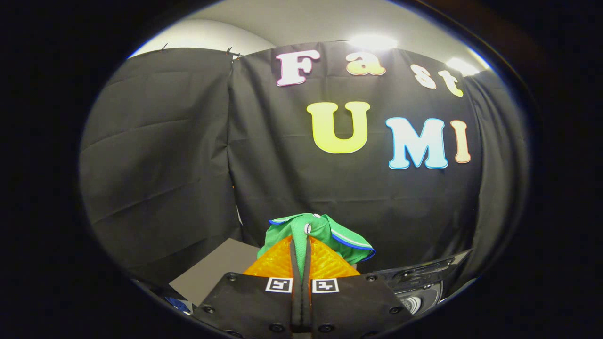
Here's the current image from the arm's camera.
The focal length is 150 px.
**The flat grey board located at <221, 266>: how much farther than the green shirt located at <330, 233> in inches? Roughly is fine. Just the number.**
6

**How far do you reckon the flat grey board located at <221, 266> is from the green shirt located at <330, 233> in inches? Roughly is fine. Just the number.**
14

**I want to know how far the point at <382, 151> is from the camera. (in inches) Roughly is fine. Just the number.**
28

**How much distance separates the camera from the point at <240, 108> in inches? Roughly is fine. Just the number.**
29

